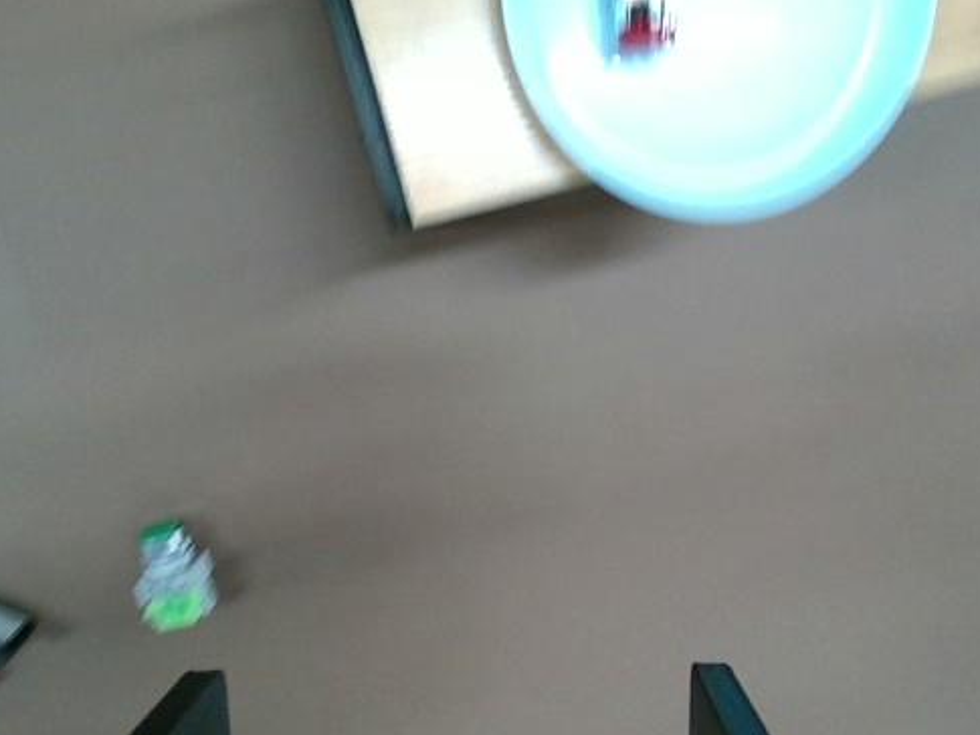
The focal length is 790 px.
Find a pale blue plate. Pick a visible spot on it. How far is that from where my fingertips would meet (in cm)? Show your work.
Where the fingertips would meet: pixel (464, 684), depth ≈ 16.4 cm
Pale blue plate: pixel (793, 67), depth ≈ 34.0 cm
Forward = object depth - fingertip depth = 34.0 - 16.4 = 17.6 cm
Right of the fingertips ≈ 13.2 cm
Down from the fingertips ≈ -20.3 cm
Straight-line distance = √(forward² + right² + down²) = √(17.6² + 13.2² + (-20.3)²) = 29.9 cm
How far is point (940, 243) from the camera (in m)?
0.542
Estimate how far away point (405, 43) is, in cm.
32.4
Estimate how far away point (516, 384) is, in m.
0.527
